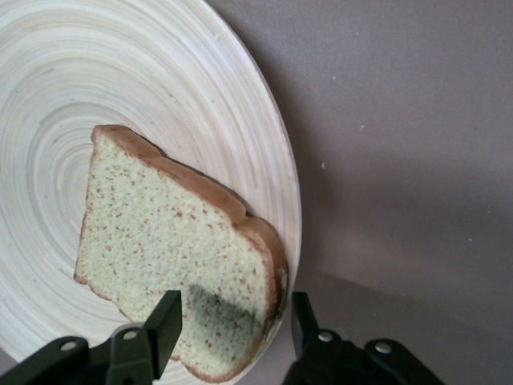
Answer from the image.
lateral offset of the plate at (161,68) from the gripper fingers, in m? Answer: Best guess: 0.040 m left.
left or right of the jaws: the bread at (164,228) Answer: It's left for the bread at (164,228).
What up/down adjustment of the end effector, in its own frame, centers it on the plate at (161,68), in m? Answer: It's 0.125 m up in the gripper's frame.
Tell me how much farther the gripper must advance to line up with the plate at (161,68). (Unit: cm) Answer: About 1.3 cm.
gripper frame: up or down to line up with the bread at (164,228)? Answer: Move the gripper up.
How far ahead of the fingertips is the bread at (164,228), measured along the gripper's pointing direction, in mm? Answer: About 7 mm, forward only.
